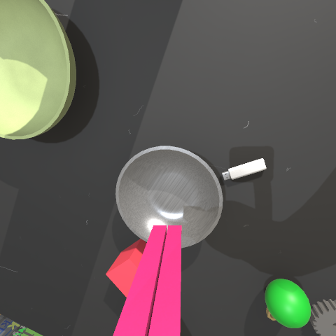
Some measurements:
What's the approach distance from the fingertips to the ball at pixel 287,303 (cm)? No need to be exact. 3 cm
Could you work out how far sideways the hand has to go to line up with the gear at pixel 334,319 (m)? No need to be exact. Right 0.17 m
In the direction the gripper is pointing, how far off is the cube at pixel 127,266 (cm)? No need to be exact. 5 cm
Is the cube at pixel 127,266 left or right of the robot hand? Left
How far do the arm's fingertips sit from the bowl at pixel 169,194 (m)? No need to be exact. 0.07 m
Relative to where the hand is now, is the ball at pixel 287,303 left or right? Right
